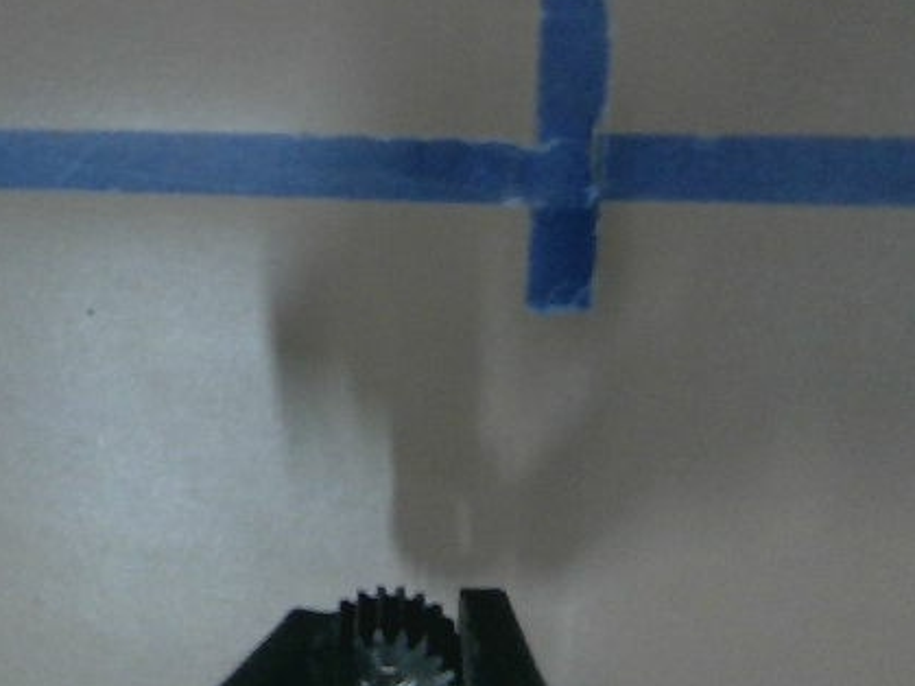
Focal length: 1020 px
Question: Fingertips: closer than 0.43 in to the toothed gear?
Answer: No.

